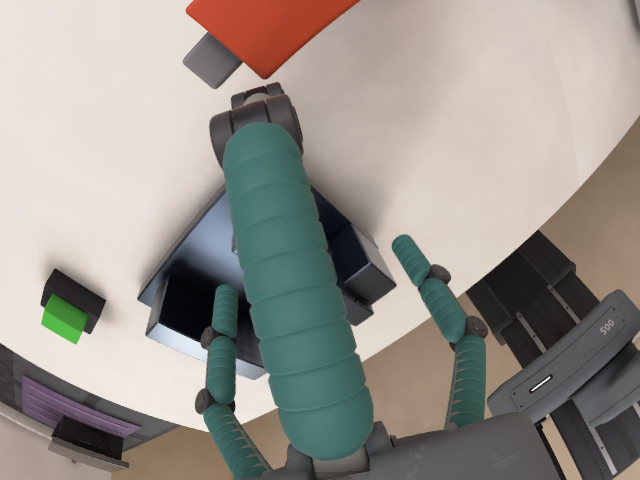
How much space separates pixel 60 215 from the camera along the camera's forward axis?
200mm

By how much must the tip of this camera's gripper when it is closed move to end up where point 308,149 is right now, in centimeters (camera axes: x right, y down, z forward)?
(0.3, -6.1, 4.5)

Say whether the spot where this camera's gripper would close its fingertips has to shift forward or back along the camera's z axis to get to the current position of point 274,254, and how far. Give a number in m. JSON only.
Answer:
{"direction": "back", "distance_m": 0.131}

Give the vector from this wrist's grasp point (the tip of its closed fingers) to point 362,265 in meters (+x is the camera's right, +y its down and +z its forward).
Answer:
(0.042, 0.027, 0.032)

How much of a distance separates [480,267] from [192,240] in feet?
1.128

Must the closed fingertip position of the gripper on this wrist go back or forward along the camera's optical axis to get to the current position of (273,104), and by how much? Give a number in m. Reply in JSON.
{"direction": "back", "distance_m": 0.121}

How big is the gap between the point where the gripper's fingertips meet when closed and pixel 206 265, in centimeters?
11.3

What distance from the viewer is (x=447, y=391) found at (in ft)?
4.108

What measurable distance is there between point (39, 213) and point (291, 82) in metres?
0.263

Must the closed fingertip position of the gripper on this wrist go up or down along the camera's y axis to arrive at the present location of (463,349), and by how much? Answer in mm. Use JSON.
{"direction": "down", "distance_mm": 61}

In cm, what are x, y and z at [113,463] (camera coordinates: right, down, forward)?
(-58.1, 62.9, 51.4)

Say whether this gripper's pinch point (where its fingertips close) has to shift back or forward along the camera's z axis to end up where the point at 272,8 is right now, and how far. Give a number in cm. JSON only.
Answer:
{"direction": "back", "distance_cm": 9.3}

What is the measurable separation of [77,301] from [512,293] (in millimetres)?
795

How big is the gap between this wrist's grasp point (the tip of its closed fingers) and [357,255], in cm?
6.1

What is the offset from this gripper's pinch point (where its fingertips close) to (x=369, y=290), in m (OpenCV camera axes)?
(0.050, 0.048, 0.045)

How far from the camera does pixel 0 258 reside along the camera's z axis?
0.200 meters

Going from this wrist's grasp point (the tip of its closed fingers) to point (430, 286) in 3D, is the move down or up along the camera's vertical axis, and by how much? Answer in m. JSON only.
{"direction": "down", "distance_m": 0.035}

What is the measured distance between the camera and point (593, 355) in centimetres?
26.4

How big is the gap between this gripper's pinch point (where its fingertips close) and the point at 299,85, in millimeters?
102

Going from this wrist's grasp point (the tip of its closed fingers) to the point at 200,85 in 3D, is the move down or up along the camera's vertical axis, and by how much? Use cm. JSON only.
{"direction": "up", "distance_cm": 9.8}
